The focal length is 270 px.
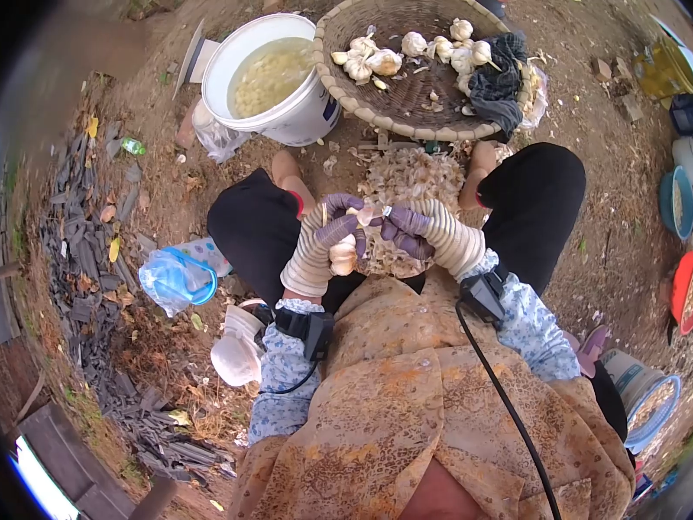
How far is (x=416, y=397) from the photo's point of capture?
224 mm

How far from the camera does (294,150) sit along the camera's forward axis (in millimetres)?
867

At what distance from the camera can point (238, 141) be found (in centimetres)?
84.0

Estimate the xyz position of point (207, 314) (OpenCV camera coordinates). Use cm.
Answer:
(-61.8, 23.8, 105.2)

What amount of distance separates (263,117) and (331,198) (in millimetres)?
313

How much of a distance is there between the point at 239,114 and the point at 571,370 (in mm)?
917

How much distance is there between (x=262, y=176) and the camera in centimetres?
61.4

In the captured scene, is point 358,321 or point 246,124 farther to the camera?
point 246,124

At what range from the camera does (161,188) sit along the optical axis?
99.7cm

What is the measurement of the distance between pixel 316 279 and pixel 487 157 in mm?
705

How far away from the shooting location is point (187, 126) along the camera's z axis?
35.25 inches

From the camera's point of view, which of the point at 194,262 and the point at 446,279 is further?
the point at 194,262

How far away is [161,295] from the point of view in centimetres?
64.3

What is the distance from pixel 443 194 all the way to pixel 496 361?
606 mm

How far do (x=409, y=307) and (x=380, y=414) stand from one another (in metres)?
0.157

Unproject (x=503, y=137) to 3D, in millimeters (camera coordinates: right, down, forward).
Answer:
(327, -264, 450)

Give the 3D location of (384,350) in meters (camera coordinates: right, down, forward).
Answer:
(0.045, 0.110, 0.312)

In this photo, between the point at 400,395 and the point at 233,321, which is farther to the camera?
the point at 233,321

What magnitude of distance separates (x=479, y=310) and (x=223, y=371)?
0.835 meters

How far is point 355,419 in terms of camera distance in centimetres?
22.6

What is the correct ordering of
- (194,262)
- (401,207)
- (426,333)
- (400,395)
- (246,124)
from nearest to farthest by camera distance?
(400,395)
(426,333)
(401,207)
(246,124)
(194,262)

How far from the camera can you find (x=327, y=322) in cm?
34.6

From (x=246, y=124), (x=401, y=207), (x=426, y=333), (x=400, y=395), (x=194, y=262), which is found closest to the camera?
(x=400, y=395)
